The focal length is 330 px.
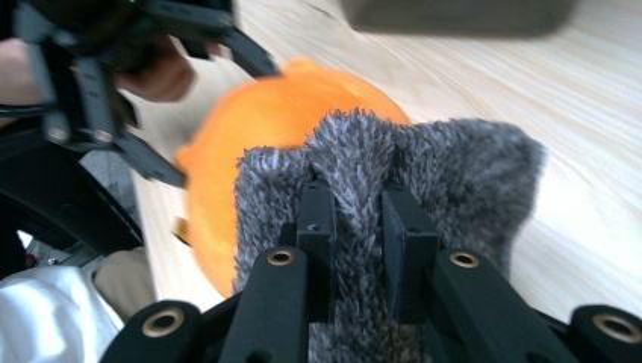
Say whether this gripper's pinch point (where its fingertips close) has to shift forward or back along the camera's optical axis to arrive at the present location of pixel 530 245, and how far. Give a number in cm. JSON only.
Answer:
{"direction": "forward", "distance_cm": 5.9}

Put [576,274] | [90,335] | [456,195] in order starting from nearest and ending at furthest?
[456,195] < [576,274] < [90,335]

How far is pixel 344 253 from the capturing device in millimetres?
83

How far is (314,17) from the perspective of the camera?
15.05 inches

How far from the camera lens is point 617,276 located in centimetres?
15.3

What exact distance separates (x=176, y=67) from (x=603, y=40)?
303 mm

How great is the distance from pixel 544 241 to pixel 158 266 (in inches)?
9.64

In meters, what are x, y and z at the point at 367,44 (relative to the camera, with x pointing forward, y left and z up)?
(0.319, -0.045, 0.133)

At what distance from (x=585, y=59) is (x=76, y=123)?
32.6 cm

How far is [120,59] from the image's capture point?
0.628ft

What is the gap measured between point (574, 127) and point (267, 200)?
20.9cm

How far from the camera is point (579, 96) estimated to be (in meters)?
0.215

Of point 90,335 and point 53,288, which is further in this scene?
point 53,288

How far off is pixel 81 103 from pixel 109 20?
0.048 meters

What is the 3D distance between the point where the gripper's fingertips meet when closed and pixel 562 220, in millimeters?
136

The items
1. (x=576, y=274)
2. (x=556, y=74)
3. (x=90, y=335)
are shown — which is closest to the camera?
(x=576, y=274)

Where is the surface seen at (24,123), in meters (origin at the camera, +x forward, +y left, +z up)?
(0.319, 0.288, 0.057)

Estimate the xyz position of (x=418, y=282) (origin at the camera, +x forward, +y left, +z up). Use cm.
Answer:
(7.2, -2.2, -2.2)

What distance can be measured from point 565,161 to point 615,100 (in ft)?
0.191

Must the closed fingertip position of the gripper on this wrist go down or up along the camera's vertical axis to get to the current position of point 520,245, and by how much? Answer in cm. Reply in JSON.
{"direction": "down", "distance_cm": 2.8}

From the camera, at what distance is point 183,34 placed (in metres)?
0.190

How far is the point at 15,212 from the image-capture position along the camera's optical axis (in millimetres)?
1135

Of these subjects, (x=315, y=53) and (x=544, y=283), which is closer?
(x=544, y=283)

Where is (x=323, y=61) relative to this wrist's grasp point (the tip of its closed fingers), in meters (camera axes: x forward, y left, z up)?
(0.212, 0.006, 0.125)

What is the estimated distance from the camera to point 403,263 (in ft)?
0.232

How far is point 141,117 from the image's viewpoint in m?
0.368

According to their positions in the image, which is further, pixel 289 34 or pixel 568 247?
pixel 289 34
